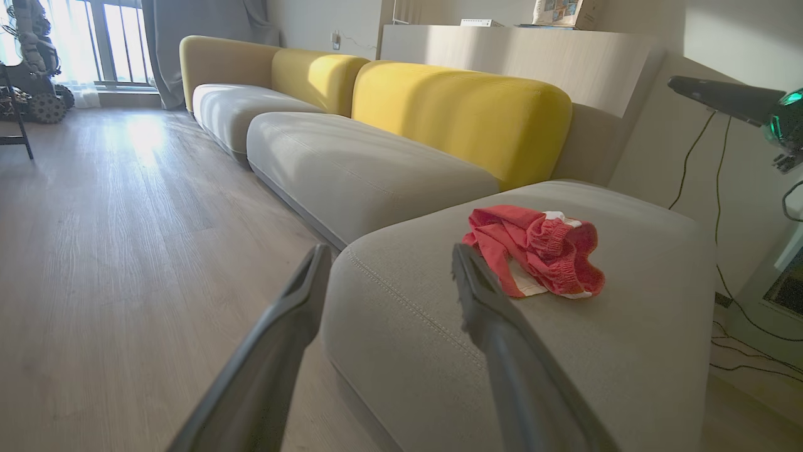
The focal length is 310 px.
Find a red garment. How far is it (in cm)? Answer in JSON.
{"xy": [533, 250], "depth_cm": 45.0}
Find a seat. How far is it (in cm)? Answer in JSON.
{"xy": [427, 338], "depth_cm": 40.7}
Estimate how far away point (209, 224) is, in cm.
116.7
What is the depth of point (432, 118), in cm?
136.4
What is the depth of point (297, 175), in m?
1.15
